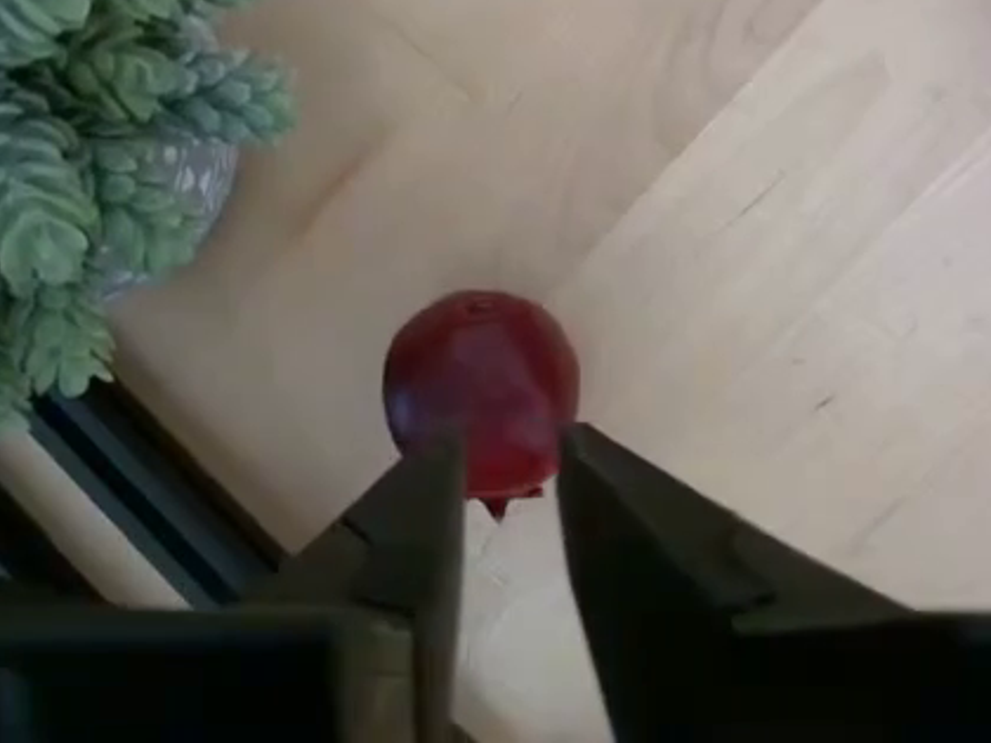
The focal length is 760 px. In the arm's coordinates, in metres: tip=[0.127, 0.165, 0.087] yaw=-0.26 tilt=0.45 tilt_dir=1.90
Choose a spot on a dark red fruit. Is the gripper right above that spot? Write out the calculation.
Dark red fruit: pixel (480, 373)
Where the gripper would land: (549, 413)
Gap right in the image ≈ -0.015 m
Gap up in the image ≈ 0.009 m
Image right, in the arm's axes = (cos(yaw), sin(yaw)) = (cos(-0.26), sin(-0.26)) = (0.966, -0.257)
Image up, in the arm's axes = (-sin(yaw), cos(yaw)) = (0.257, 0.966)
Move = gap right × image right + gap up × image up = -0.015 × (0.966, -0.257) + 0.009 × (0.257, 0.966) = (-0.012, 0.013) m
Goal = tip + move = (0.127, 0.165) + (-0.012, 0.013) = (0.115, 0.178) m
Length of the move = √((-0.012)² + 0.013²) = 0.018 m
Lined up (within 0.02 m)? 0.018 < 0.02, so yes
